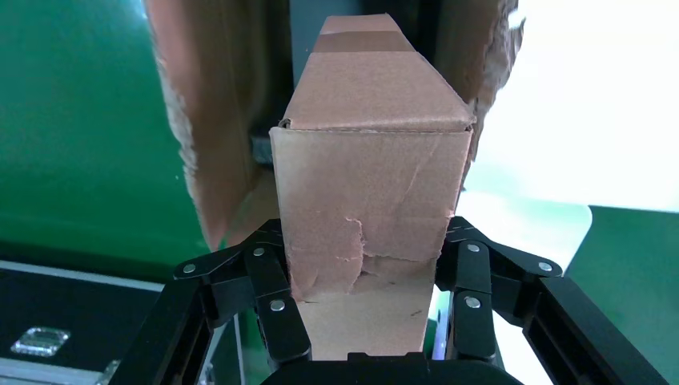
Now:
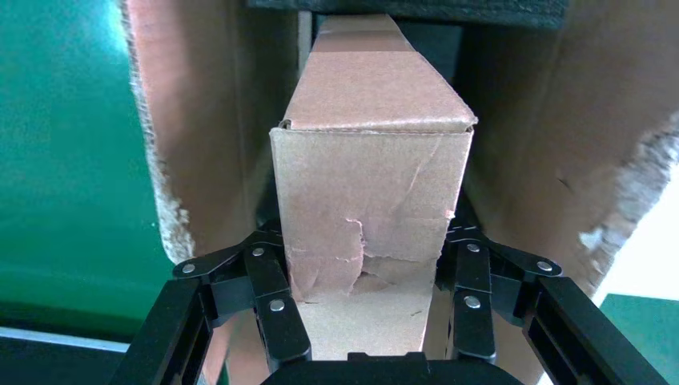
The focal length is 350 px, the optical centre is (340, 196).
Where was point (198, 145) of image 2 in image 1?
[194, 60]
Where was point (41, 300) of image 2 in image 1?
[86, 247]
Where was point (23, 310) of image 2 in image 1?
[72, 256]
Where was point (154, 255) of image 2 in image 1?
[182, 206]
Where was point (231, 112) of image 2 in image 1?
[222, 42]
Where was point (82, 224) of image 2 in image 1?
[116, 179]
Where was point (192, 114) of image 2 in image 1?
[189, 36]
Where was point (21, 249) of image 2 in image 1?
[67, 201]
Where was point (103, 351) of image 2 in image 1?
[140, 290]
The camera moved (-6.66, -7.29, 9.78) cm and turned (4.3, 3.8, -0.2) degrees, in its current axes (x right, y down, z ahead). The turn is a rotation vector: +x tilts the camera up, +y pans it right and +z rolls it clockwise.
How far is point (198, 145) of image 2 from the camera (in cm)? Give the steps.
Same point in image 1: (194, 60)
Lens distortion: small
Without the rotation = (194, 60) rotated by (-4.3, -3.8, 0.2) degrees = (171, 85)
Shift in y = 85 - 145 = -60 px
Pixels from centre = 85 - 196 = -111 px
Depth = (focal length * move down - pixels from centre * move ahead) / shift = (350 * (-7.29) - (-111) * 9.78) / (-60) = (-2551.5 - (-1085.58)) / (-60) = -1465.92 / (-60) = 24.4 cm
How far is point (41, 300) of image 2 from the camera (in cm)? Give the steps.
Same point in image 1: (86, 247)
Lens distortion: small
Without the rotation = (86, 247) rotated by (-4.3, -3.8, 0.2) degrees = (44, 277)
Shift in y = 277 - 300 = -23 px
Pixels from centre = 277 - 196 = 81 px
Depth = (focal length * move down - pixels from centre * move ahead) / shift = (350 * (-7.29) - 81 * 9.78) / (-23) = (-2551.5 - 792.18) / (-23) = -3343.68 / (-23) = 145.4 cm
